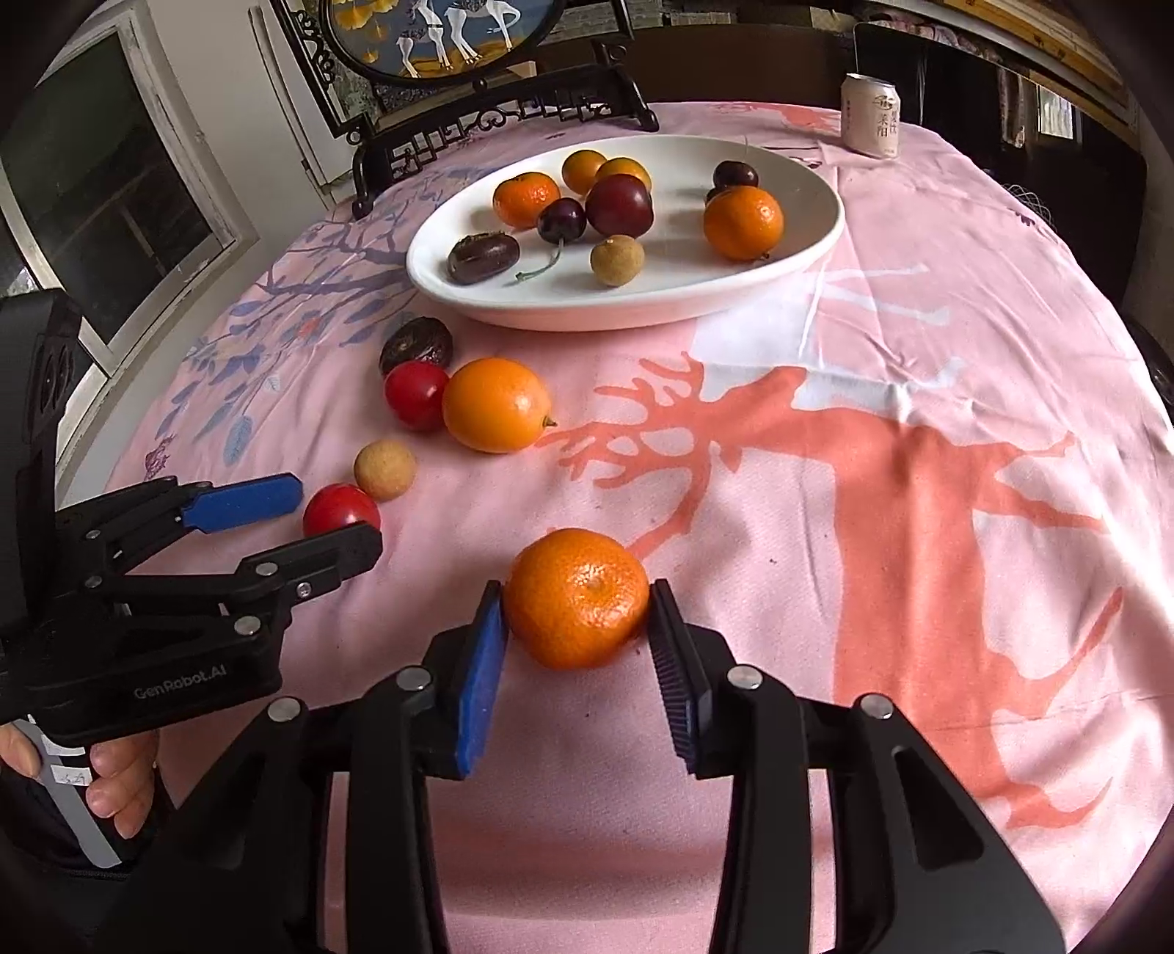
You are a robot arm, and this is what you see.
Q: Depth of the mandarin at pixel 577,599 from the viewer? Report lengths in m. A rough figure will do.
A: Approx. 0.11 meters
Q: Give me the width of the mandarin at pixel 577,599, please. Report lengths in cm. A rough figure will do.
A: Approx. 4 centimeters
